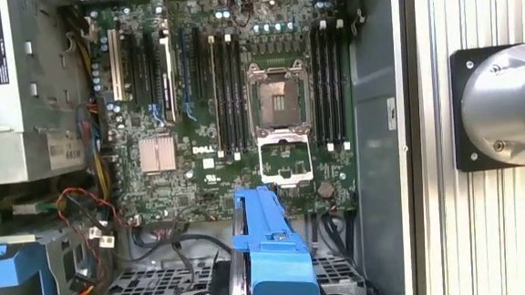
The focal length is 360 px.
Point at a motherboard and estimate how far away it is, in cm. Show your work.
Position in the image: (221, 86)
Endpoints: (99, 107), (350, 86)
Span in the image = sqrt((350 - 99)^2 + (107 - 86)^2) = 252 px
Physical span ≈ 31.8 cm
Depth = focal length * physical span / span in the image = 360 * 31.8 / 252 = 45.4 cm
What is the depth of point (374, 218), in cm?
41.4
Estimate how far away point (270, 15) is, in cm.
44.8
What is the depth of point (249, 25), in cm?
44.9
